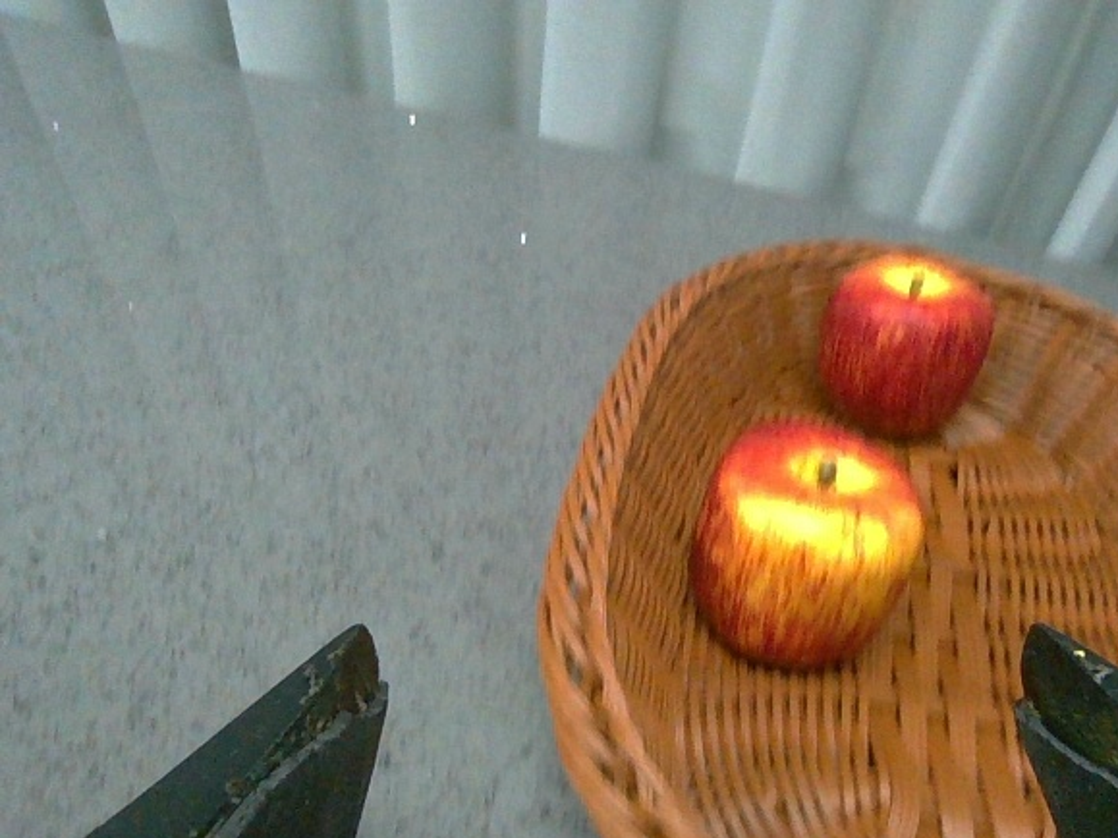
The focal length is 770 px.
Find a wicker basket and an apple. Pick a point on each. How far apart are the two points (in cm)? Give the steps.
Wicker basket: at (860, 792), depth ≈ 21.7 cm
Apple: at (808, 530), depth ≈ 21.4 cm
Gap in the image plane ≈ 7.6 cm
Depth gap = 21.7 - 21.4 = 0.3 cm
Total distance = √(gap in the image plane² + depth gap²) = √(7.6² + 0.3²) = 7.6 cm
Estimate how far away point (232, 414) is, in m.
0.33
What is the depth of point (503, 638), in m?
0.26
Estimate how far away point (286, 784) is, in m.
0.07
